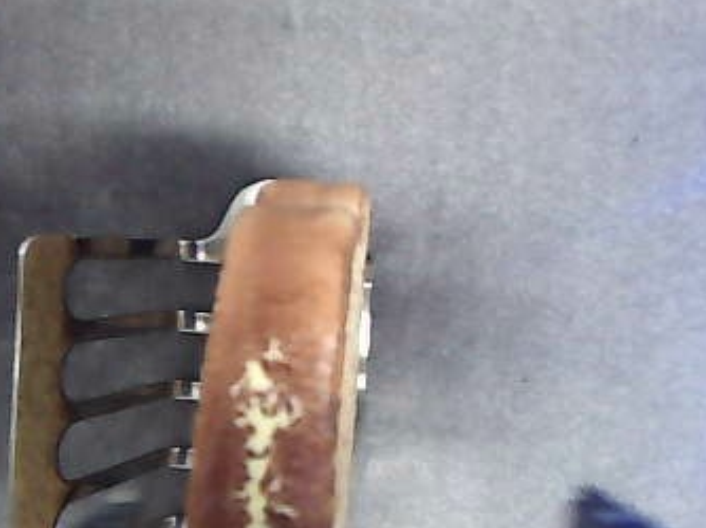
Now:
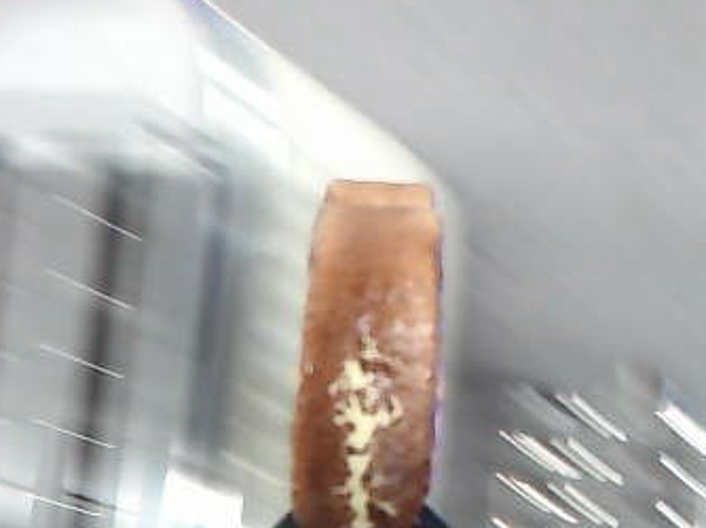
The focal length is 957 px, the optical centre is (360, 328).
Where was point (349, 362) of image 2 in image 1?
moved
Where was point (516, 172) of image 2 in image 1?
out of view
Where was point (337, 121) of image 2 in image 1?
out of view
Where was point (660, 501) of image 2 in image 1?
hidden
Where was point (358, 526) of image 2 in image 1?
moved
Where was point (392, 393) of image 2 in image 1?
moved
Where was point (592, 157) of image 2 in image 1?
out of view
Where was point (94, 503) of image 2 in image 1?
out of view
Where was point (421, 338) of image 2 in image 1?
moved
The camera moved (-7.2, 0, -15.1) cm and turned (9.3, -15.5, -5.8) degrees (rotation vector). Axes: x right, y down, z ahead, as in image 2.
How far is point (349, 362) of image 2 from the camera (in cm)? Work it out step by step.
Match in image 1: it moved, so can't triangulate
Estimated depth ≈ 11.0 cm
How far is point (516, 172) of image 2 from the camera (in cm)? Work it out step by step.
Match in image 1: out of view, so can't triangulate
Estimated depth ≈ 43.3 cm
